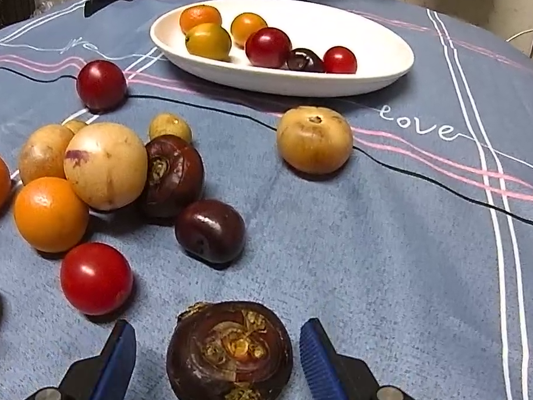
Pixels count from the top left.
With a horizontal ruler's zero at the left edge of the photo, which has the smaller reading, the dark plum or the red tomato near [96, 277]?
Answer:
the red tomato
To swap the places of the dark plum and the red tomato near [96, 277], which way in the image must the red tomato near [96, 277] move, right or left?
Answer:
right
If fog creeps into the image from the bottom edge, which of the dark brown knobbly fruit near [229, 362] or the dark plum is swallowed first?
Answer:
the dark brown knobbly fruit
